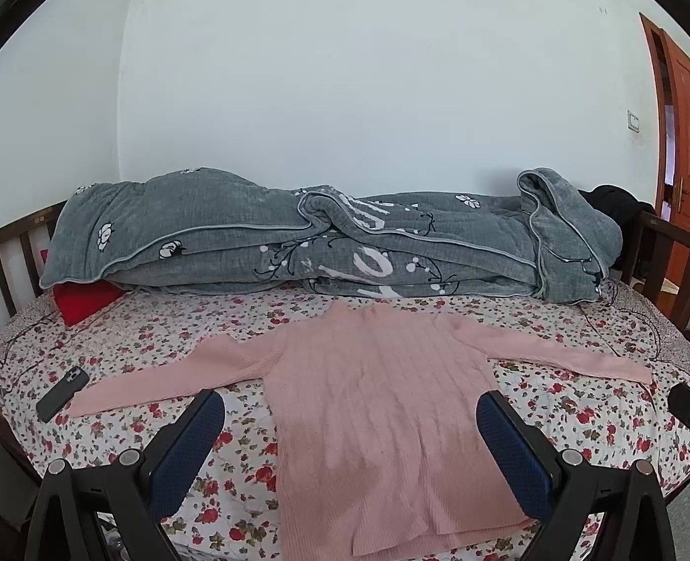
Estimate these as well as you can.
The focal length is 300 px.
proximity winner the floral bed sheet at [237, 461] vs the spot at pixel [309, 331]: the floral bed sheet at [237, 461]
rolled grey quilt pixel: [335, 244]
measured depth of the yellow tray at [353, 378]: no yellow tray in view
